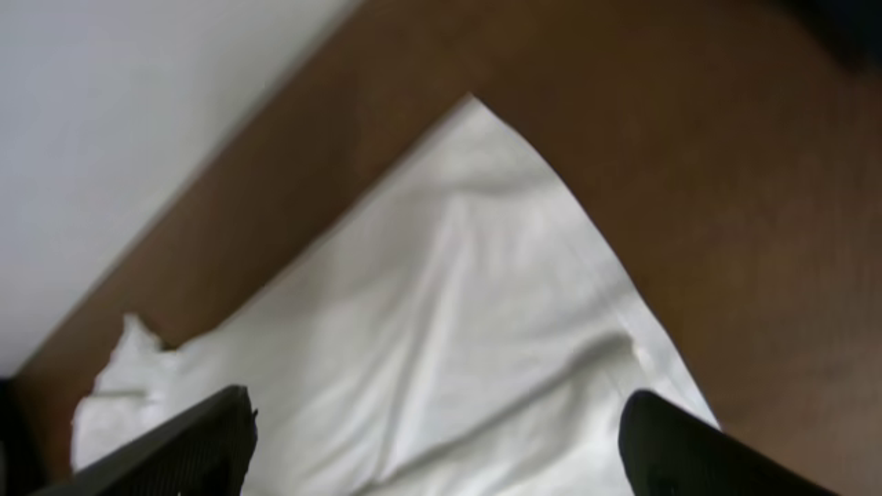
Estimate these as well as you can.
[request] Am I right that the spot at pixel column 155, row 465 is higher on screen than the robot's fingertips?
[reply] no
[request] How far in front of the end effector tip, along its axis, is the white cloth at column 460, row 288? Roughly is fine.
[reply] 0.21 m
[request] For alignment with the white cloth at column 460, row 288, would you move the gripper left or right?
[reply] right
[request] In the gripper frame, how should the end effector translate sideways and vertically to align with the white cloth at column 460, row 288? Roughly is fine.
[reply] 0.02 m right, then 0.09 m down
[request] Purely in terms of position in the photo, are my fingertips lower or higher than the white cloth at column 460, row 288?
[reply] lower
